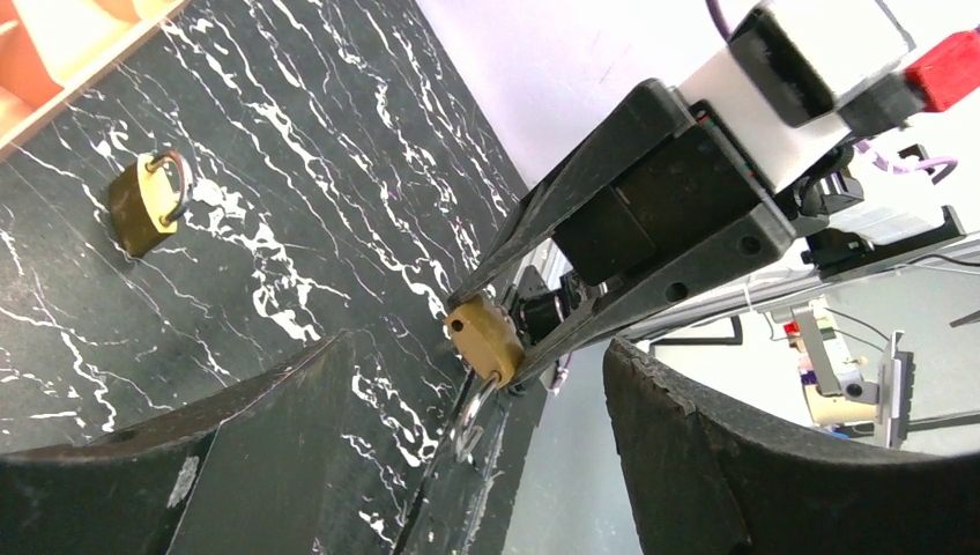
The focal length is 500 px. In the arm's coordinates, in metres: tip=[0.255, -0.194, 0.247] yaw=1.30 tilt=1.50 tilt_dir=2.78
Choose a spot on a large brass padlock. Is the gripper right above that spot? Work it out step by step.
Large brass padlock: pixel (148, 207)
Where the gripper would land: (126, 456)
Gap right in the image ≈ -0.049 m, after correcting for the viewing angle (in raw pixels, the point is right of the landing spot)
Gap up in the image ≈ 0.119 m
Image right, in the arm's axes = (cos(yaw), sin(yaw)) = (cos(1.30), sin(1.30)) = (0.267, 0.964)
Image up, in the arm's axes = (-sin(yaw), cos(yaw)) = (-0.964, 0.267)
Move = gap right × image right + gap up × image up = -0.049 × (0.267, 0.964) + 0.119 × (-0.964, 0.267) = (-0.128, -0.015) m
Target = tip + move = (0.255, -0.194) + (-0.128, -0.015) = (0.127, -0.209) m
Length of the move = √((-0.128)² + (-0.015)²) = 0.129 m
Lined up (within 0.02 m)? 0.129 ≥ 0.02, so no
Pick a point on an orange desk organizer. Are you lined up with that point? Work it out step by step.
Orange desk organizer: pixel (66, 37)
Where the gripper would land: (126, 456)
Gap right in the image ≈ -0.118 m
Gap up in the image ≈ 0.206 m
Image right, in the arm's axes = (cos(yaw), sin(yaw)) = (cos(1.30), sin(1.30)) = (0.267, 0.964)
Image up, in the arm's axes = (-sin(yaw), cos(yaw)) = (-0.964, 0.267)
Move = gap right × image right + gap up × image up = -0.118 × (0.267, 0.964) + 0.206 × (-0.964, 0.267) = (-0.230, -0.059) m
Target = tip + move = (0.255, -0.194) + (-0.230, -0.059) = (0.025, -0.253) m
Length of the move = √((-0.230)² + (-0.059)²) = 0.237 m
Lined up (within 0.02 m)? 0.237 ≥ 0.02, so no
